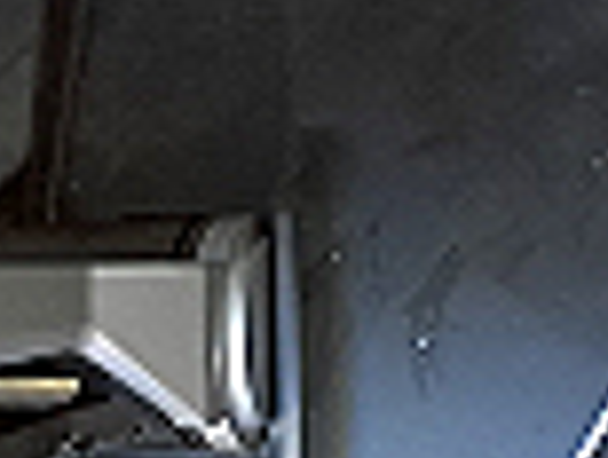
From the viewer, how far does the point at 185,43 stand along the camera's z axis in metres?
0.492

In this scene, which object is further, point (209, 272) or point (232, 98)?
point (232, 98)

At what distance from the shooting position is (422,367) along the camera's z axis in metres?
0.384

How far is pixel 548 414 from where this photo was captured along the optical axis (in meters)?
0.366

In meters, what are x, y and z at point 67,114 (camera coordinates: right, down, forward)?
(-0.174, -0.084, 0.496)

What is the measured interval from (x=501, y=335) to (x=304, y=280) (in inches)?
4.47

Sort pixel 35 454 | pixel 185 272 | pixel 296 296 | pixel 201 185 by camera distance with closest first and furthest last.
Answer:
pixel 35 454
pixel 185 272
pixel 296 296
pixel 201 185

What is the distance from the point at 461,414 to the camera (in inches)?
14.80

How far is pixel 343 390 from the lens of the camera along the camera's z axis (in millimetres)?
392

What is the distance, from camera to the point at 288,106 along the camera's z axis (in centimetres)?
45.7

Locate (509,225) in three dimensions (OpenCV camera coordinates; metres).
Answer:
(0.113, -0.002, 0.386)

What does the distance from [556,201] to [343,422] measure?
169 millimetres

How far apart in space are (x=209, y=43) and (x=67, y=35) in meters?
0.112

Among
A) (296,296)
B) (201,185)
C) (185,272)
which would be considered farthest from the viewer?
(201,185)

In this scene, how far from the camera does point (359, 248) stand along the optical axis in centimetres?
40.3

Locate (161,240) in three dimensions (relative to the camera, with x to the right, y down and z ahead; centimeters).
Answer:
(-7.3, 0.6, 34.8)

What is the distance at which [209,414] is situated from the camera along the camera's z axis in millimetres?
312

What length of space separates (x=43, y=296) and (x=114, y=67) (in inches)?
12.46

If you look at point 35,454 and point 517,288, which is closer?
point 35,454

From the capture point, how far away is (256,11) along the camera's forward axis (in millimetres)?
484

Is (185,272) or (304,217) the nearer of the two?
(185,272)

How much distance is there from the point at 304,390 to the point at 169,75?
9.58 inches

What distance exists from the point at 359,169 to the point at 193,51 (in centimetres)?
16.4
